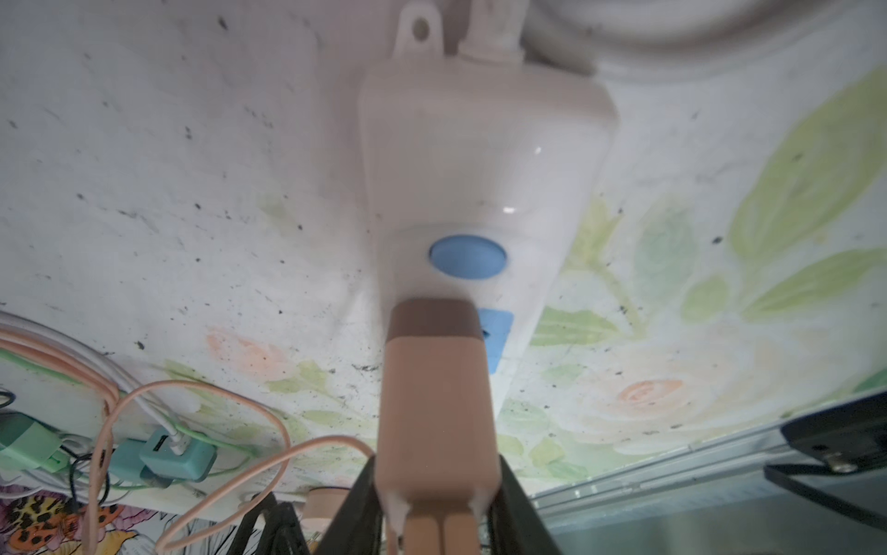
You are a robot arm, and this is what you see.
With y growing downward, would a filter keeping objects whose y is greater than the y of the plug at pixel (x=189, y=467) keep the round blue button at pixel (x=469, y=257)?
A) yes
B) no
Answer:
B
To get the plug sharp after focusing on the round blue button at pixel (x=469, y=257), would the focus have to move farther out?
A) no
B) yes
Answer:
B
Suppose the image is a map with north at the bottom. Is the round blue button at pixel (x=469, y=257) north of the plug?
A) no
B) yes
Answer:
A
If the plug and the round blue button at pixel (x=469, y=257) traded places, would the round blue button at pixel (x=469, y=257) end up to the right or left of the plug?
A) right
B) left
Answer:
B
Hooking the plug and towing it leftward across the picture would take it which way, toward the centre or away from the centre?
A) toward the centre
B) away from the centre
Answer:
B
